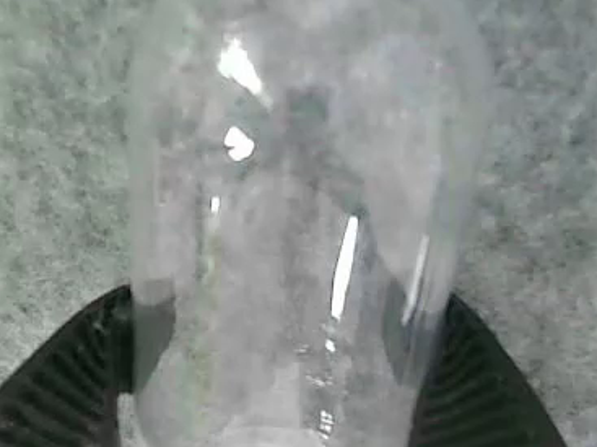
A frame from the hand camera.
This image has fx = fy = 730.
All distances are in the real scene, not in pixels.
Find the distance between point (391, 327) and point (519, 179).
approx 3.1 centimeters

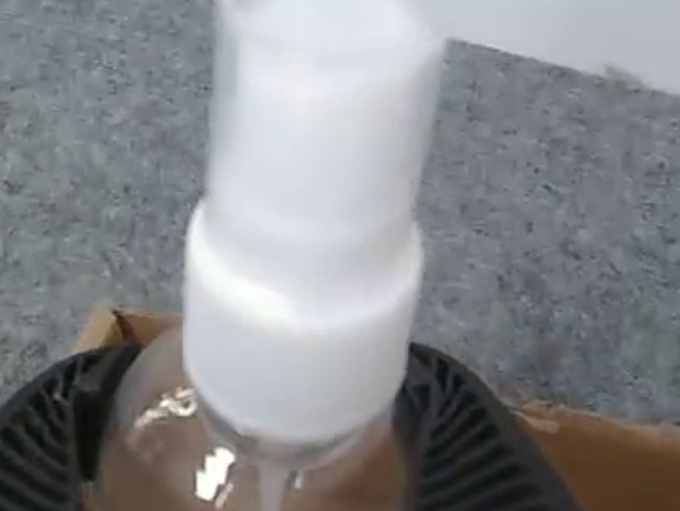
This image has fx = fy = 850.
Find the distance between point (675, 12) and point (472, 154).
approx 8.8 centimeters

